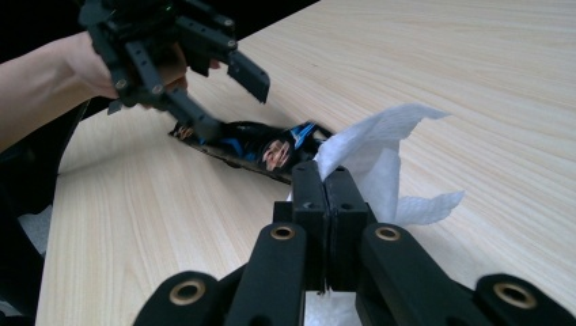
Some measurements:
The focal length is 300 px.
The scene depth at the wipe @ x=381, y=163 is 13.8cm.
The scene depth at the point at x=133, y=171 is 32.1cm.
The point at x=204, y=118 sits 19.0cm from the camera.
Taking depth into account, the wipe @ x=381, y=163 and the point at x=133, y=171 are 28.0cm apart.
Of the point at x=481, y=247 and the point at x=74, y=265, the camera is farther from the point at x=74, y=265.
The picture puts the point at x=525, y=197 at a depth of 17.6cm.
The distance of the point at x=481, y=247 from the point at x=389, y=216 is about 6.8cm.
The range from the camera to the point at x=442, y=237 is 17.4cm.
